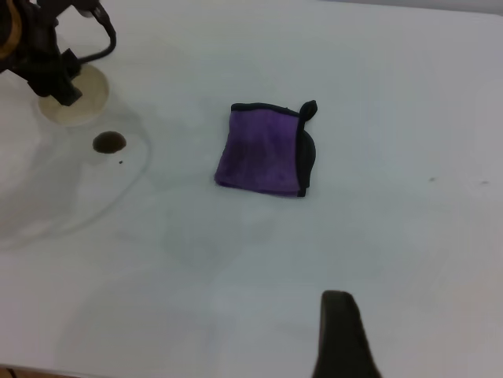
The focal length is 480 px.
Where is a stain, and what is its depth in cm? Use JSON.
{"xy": [108, 142], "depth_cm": 59.5}
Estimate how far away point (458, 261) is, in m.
0.508
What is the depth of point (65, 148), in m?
0.591
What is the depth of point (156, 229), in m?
0.531
